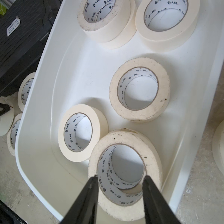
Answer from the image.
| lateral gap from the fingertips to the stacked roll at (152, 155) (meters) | right by 0.046 |
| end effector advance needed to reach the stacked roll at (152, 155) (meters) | 0.067 |
